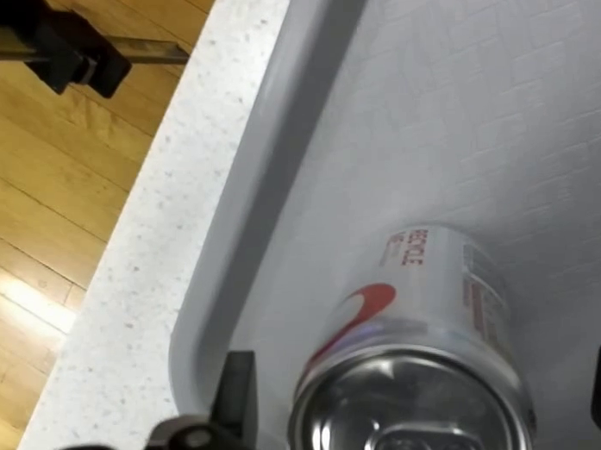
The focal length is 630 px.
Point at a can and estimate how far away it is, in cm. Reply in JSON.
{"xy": [410, 415], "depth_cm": 13.8}
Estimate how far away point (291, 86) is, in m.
0.205
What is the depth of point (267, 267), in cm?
24.6
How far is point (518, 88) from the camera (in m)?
0.206
